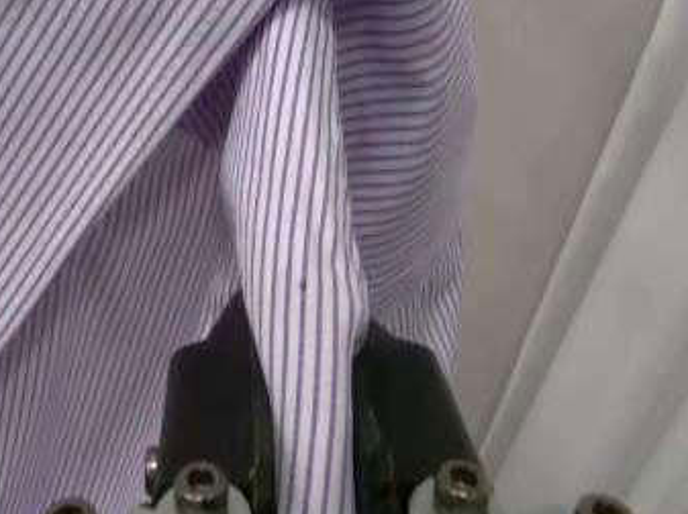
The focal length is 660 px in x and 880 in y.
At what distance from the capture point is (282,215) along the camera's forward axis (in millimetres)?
124

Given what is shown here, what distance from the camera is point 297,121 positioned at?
12.9 cm

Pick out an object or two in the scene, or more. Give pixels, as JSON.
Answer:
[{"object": "shirt", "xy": [192, 119]}]

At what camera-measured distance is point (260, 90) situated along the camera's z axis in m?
0.131

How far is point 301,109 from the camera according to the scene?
129 mm

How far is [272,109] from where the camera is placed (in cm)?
13.0
